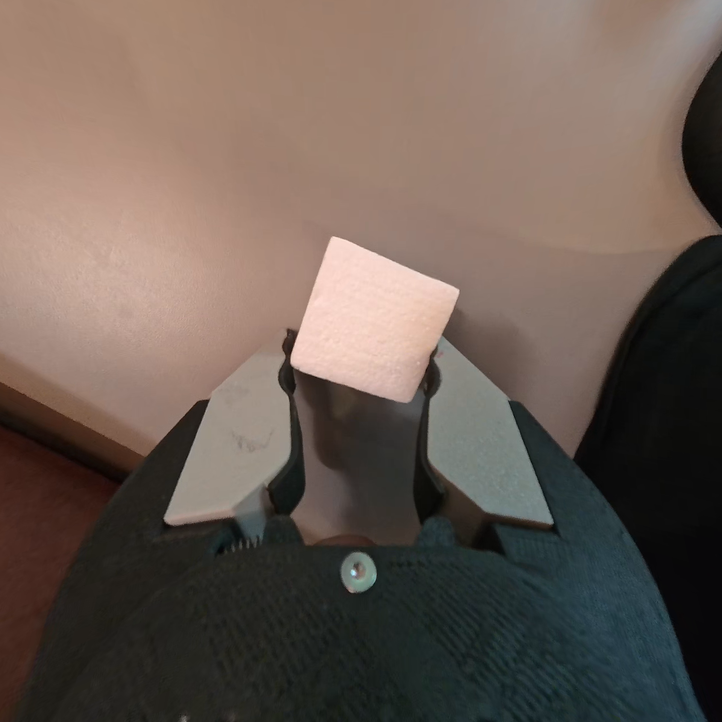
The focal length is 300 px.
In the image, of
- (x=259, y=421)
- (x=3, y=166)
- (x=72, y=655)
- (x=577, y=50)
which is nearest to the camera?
(x=72, y=655)

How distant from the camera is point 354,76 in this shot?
144 millimetres

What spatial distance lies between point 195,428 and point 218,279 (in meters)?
0.089

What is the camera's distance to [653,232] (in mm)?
184

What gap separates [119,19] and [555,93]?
0.207 meters

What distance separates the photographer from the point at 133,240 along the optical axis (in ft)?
0.447

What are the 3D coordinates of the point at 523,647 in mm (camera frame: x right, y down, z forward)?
(23, 40, 42)

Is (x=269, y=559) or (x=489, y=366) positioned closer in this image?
(x=269, y=559)

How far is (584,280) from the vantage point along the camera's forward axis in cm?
18.0

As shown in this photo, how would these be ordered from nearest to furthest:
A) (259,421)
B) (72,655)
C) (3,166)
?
(72,655)
(259,421)
(3,166)

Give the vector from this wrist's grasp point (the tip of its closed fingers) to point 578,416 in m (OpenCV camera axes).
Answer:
(0.139, 0.050, 0.040)

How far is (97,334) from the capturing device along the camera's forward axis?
0.138 metres

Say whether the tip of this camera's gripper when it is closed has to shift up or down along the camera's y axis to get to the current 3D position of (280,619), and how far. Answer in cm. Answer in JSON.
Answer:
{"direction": "down", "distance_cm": 5.3}

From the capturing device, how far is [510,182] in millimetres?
164

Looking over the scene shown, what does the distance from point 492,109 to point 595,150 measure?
2.59 inches

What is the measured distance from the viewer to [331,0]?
13.8cm

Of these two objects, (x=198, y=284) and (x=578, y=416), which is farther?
(x=578, y=416)

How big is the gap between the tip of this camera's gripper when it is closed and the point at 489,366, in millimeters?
81

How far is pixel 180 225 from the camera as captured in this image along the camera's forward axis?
5.47 inches

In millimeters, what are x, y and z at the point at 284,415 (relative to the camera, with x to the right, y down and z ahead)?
(-22, 15, 85)

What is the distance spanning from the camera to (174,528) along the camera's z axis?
0.198ft

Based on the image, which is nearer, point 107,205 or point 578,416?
point 107,205

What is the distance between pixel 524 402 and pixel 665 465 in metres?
0.072

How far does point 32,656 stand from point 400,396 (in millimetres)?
141

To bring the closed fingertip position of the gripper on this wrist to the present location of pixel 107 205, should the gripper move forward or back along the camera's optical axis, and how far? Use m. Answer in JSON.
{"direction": "back", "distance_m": 0.020}

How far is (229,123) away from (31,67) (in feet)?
0.247

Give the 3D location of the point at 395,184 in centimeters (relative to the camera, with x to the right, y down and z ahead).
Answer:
(1.8, -9.0, 15.4)
